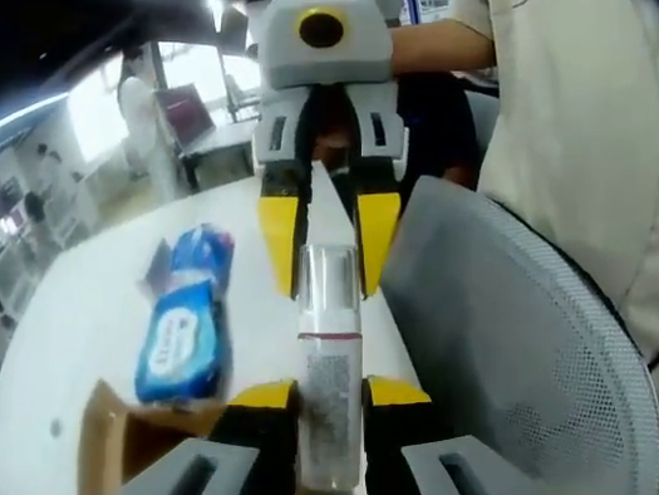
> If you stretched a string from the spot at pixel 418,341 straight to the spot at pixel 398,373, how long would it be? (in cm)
Roughly 6.1 centimetres.
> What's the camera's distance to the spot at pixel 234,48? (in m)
Roughly 1.301 metres.
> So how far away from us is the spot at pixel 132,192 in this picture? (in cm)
Roughly 343.1 centimetres.
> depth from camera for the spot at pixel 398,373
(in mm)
Roughly 255 millimetres.
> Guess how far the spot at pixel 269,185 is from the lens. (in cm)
Roughly 12.8 centimetres.
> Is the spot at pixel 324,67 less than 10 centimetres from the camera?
No.
